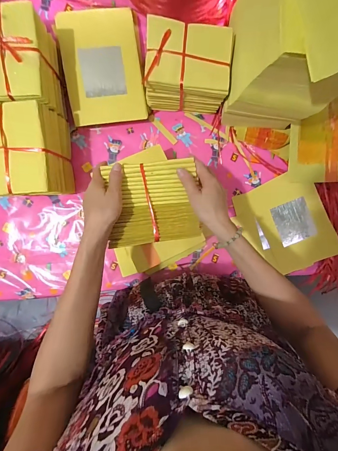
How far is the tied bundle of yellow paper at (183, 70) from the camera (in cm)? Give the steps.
Opposite edges: (189, 23), (189, 112)
Physical size ≈ 19.0 cm
Size in pixels = 112 − 23 = 89 px
Focal length ≈ 260 px
Depth = focal length × physical size ÷ size in pixels = 260 × 19.0 ÷ 89 = 55.5 cm
